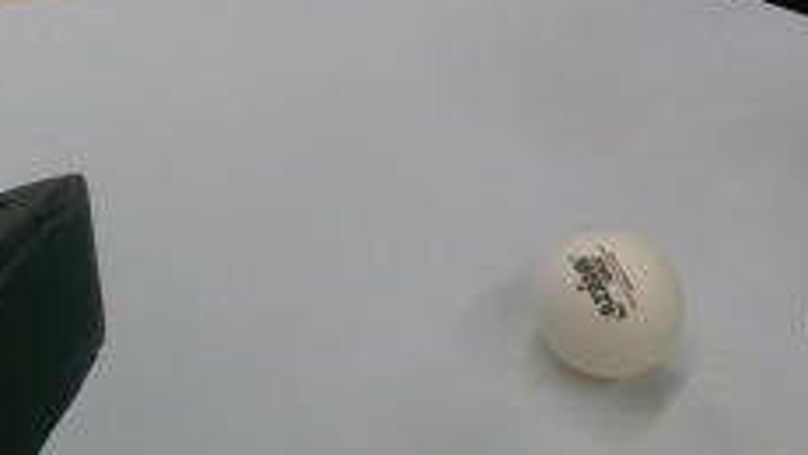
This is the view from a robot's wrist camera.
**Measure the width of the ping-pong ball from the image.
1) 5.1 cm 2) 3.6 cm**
2)

